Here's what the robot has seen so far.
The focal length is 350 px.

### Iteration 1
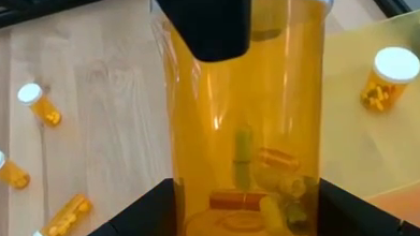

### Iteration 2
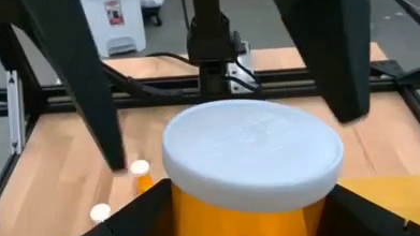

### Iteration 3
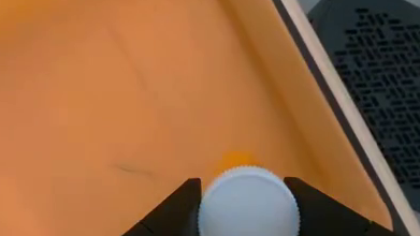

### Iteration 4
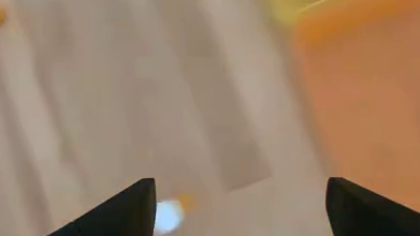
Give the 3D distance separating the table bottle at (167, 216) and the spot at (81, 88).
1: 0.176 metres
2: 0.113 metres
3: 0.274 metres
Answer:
1
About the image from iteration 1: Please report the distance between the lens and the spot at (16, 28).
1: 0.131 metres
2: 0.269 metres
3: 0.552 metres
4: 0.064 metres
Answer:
3
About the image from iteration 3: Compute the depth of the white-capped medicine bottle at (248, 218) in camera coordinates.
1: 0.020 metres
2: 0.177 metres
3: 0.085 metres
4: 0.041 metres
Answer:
3
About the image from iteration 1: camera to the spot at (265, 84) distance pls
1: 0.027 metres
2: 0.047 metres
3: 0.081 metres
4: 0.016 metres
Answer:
3
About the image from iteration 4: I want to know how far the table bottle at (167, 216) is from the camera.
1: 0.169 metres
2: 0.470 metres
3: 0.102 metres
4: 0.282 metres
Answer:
4
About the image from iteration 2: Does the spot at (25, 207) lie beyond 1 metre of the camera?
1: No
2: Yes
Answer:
1
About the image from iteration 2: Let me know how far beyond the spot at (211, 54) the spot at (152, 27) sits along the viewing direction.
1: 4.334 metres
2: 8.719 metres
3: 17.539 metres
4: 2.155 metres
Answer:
4
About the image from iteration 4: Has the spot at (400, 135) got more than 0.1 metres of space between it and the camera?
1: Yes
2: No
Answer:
1
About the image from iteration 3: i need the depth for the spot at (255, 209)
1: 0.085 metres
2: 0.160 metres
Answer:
1
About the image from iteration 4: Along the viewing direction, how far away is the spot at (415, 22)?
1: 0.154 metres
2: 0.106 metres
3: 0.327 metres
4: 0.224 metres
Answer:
3
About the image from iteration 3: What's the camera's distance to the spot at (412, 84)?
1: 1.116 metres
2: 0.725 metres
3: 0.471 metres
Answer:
3
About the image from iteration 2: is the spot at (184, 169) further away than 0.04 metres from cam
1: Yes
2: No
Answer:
1
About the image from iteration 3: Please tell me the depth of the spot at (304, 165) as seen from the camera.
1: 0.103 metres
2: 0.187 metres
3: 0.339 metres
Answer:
2
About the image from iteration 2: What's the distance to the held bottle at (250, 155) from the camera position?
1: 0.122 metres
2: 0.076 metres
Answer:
2
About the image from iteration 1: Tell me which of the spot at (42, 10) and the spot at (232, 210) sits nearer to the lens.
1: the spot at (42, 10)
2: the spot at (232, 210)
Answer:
2
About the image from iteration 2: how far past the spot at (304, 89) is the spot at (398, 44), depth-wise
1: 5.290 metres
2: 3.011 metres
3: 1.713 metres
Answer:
3
